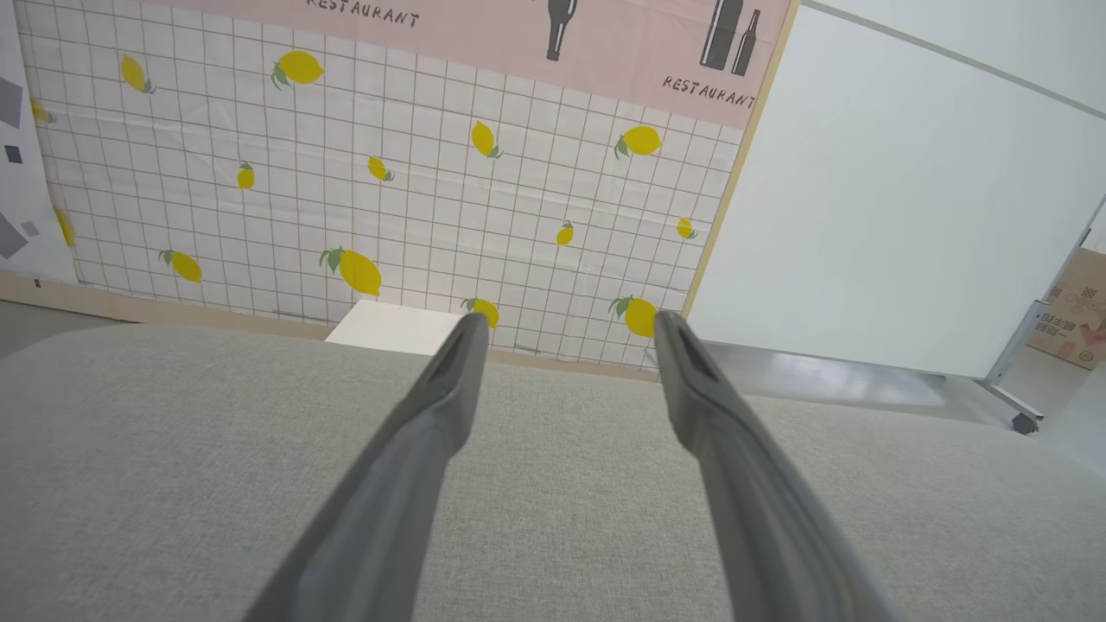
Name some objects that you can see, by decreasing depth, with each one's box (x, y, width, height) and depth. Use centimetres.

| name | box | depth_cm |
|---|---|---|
| white panel | [690, 8, 416, 370] | 100.4 |
| white board | [326, 300, 137, 56] | 81.4 |
| lemon print backdrop | [15, 0, 771, 368] | 78.4 |

